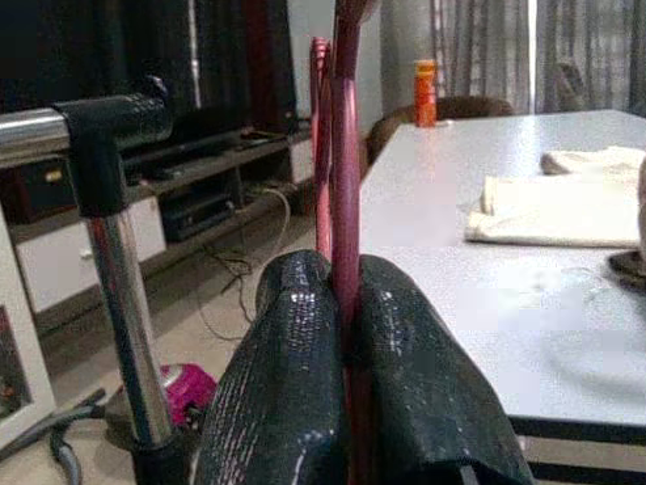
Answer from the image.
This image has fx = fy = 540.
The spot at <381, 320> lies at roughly 2.8 in from the camera.
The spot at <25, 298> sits 48.3 in from the camera.
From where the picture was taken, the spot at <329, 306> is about 3.0 in away.
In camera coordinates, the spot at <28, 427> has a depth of 49.9 in.
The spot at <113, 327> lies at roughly 10.8 in from the camera.
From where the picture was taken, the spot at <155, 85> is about 9.9 in away.
